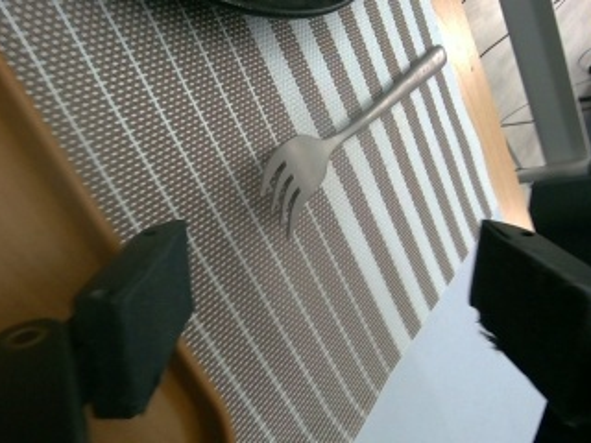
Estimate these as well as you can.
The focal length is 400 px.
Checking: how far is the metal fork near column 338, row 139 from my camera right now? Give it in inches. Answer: It's roughly 6.8 in from the lens.
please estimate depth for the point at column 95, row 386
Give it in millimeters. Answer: 65 mm.
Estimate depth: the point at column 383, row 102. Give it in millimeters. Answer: Maybe 194 mm.
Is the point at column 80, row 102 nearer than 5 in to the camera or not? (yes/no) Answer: Yes
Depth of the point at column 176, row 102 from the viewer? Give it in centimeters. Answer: 12.6 cm.
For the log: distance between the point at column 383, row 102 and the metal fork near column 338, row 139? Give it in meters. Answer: About 0.038 m apart.
